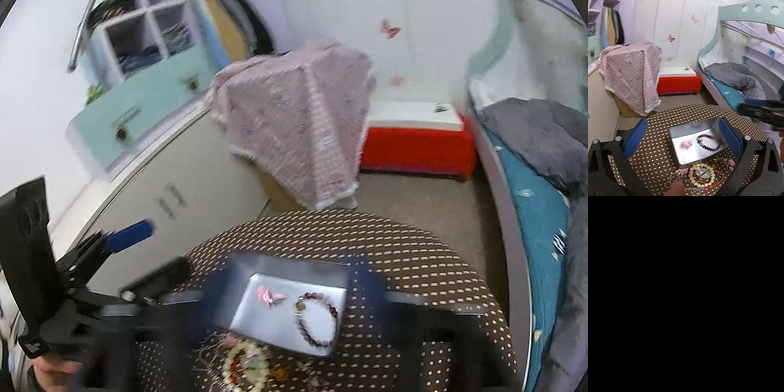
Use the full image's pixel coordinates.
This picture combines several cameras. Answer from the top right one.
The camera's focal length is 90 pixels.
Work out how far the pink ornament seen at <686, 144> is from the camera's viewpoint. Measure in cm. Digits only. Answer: 23.2
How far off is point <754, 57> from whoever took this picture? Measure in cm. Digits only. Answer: 143.6
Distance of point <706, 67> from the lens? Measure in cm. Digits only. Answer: 135.3
